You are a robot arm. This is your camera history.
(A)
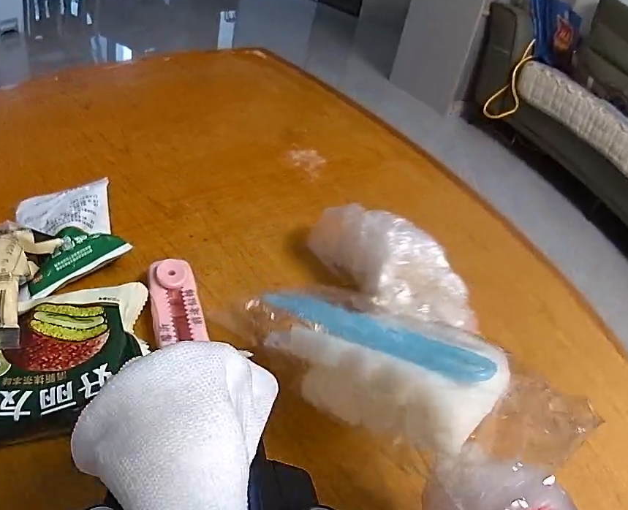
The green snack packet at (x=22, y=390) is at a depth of 15 cm.
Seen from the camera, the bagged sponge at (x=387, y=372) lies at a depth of 15 cm.
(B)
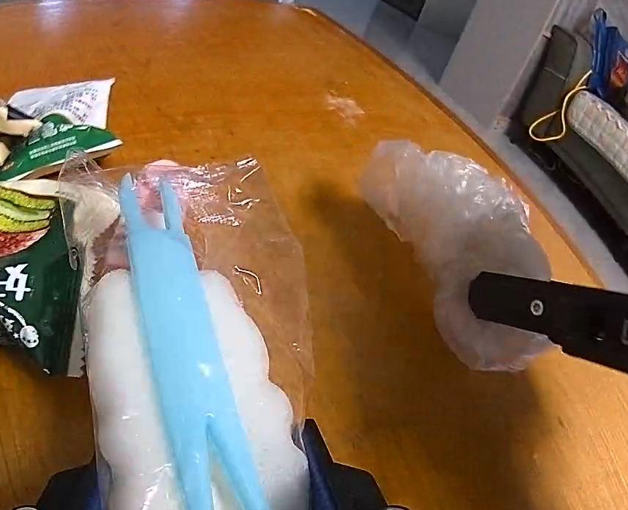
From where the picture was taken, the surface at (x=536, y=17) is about 145 cm away.
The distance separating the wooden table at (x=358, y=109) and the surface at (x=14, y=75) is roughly 26 cm.
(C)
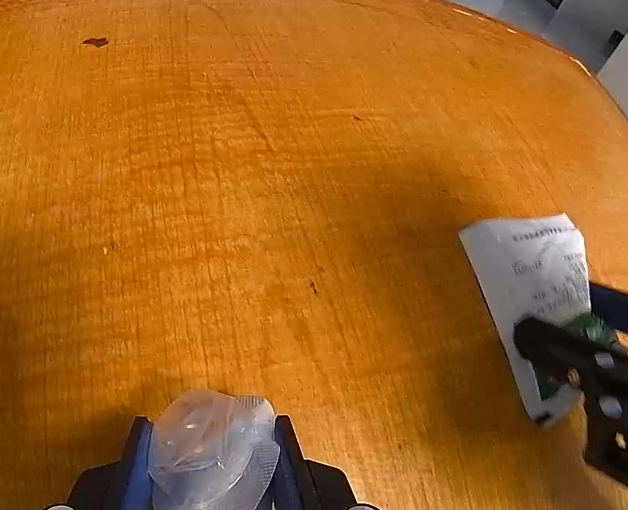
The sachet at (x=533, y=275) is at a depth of 18 cm.
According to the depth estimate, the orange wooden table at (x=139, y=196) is 16 cm from the camera.
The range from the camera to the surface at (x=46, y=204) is 15 cm.
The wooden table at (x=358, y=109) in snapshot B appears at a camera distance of 35 cm.
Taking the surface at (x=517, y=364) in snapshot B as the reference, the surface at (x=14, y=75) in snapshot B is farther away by 7 cm.
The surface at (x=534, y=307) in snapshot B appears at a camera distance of 15 cm.
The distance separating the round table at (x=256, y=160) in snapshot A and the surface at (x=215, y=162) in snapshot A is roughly 3 cm.
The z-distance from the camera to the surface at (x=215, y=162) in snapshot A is 34 cm.
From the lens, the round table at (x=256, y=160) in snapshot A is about 36 cm away.
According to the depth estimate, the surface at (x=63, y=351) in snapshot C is 12 cm from the camera.
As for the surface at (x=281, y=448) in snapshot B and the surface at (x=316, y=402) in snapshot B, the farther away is the surface at (x=316, y=402) in snapshot B.
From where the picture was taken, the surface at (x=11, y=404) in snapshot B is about 11 cm away.
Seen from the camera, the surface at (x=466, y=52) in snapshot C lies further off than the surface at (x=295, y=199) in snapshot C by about 15 cm.
